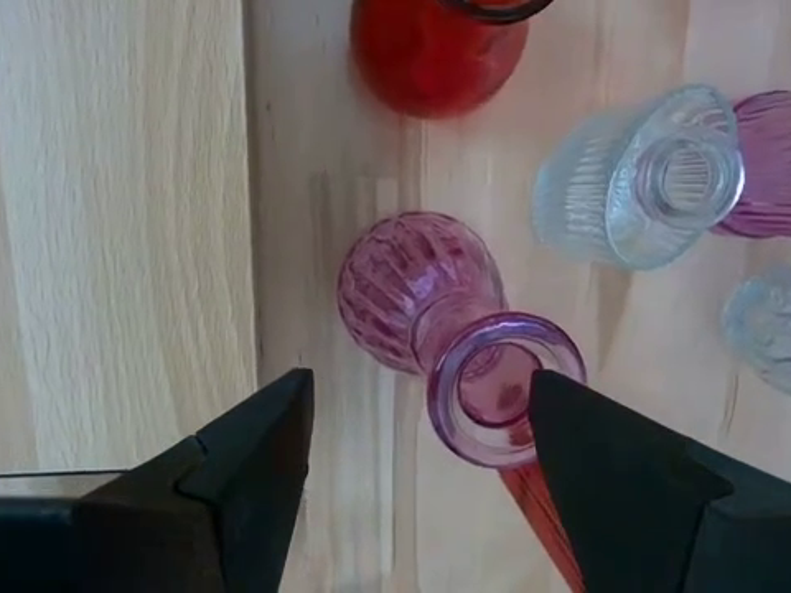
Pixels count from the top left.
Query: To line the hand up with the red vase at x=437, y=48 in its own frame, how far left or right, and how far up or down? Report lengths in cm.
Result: right 0.8 cm, up 7.4 cm
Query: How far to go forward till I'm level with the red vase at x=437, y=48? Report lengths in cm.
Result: 9.6 cm
